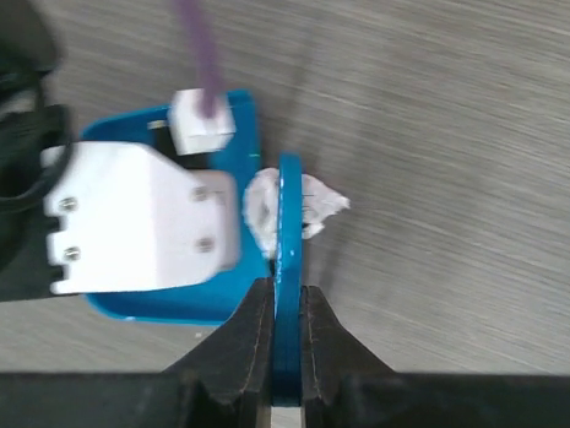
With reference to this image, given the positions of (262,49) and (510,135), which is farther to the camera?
(262,49)

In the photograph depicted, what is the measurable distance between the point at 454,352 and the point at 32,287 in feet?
0.693

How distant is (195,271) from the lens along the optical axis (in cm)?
18.2

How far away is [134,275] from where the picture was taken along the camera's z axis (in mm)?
177

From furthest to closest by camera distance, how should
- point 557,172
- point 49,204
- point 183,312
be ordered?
point 183,312 → point 557,172 → point 49,204

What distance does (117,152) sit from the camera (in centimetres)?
17.9

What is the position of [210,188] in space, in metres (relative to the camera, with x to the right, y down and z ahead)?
(-0.029, -0.010, 0.190)

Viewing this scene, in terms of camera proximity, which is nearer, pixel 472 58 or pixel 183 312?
pixel 472 58

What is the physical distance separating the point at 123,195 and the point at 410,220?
155 mm

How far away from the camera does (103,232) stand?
18.2cm

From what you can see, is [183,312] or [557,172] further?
[183,312]

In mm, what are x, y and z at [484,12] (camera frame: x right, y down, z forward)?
(106, -107, 256)

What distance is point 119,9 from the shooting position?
0.296 meters

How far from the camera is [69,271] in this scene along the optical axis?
0.189 m

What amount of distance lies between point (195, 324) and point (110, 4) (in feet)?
0.653

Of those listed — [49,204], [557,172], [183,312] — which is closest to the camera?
[49,204]

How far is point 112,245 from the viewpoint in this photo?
0.593 ft

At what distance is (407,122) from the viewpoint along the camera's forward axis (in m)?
0.264

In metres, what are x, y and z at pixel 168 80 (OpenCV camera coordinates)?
(-0.069, -0.079, 0.291)

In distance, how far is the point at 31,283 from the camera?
0.190 meters

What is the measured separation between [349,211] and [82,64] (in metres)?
0.187

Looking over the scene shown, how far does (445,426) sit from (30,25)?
0.402ft

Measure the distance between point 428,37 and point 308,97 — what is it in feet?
0.237
